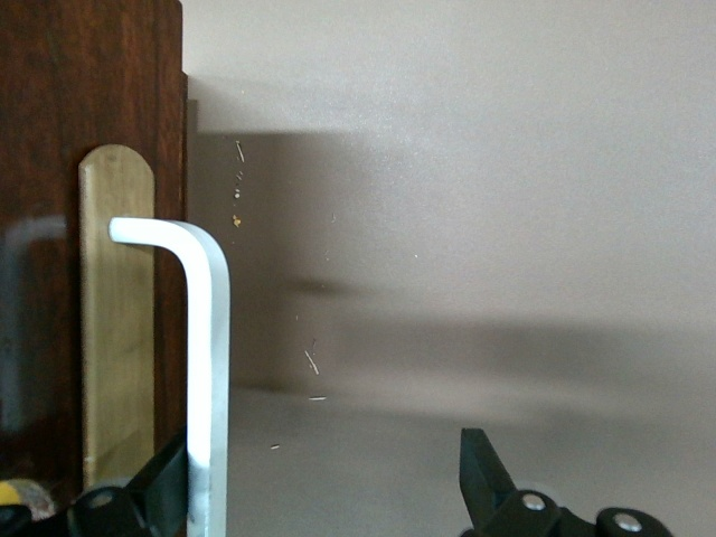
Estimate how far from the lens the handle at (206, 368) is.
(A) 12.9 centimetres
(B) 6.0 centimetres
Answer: A
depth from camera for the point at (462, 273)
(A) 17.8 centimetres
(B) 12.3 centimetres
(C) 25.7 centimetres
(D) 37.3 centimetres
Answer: C
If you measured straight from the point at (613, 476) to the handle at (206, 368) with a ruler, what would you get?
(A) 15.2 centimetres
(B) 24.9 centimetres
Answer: B
